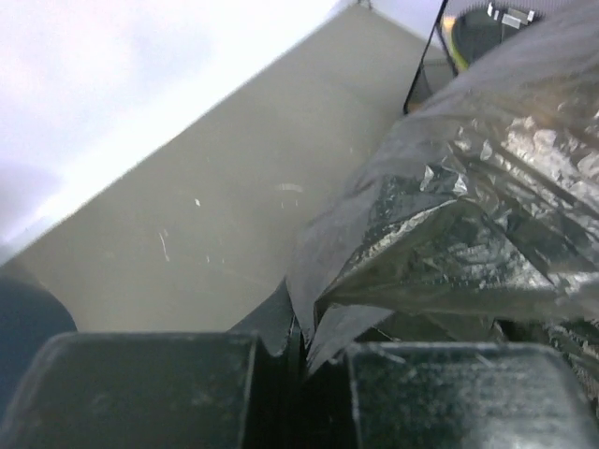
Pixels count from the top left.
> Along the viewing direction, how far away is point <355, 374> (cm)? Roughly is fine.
3
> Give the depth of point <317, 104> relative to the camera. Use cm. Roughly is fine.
63
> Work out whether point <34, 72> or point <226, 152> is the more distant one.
point <226, 152>
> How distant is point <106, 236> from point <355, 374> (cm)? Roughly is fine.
55
